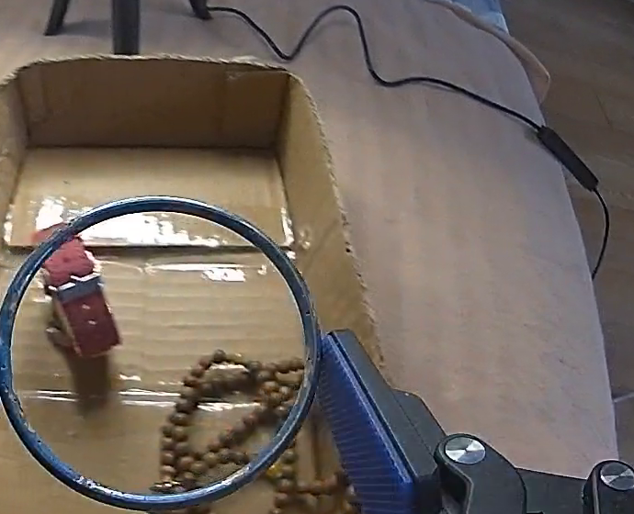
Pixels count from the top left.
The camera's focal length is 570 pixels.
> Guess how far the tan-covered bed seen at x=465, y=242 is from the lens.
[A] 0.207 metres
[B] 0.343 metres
[B] 0.343 metres
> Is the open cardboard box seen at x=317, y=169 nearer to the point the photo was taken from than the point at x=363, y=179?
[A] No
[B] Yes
[B] Yes
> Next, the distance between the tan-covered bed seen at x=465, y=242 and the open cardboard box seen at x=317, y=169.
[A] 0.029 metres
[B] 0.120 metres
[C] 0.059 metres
[B] 0.120 metres
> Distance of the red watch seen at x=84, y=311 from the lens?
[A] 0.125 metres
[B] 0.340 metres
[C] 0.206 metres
[C] 0.206 metres
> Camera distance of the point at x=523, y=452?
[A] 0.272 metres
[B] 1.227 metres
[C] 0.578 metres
[A] 0.272 metres
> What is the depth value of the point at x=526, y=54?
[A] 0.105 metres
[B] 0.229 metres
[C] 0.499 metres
[C] 0.499 metres
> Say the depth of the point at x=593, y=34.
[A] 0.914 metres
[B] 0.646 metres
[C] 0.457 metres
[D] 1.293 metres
[D] 1.293 metres
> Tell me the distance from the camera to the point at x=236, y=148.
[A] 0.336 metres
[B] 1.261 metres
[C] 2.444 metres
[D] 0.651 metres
[A] 0.336 metres
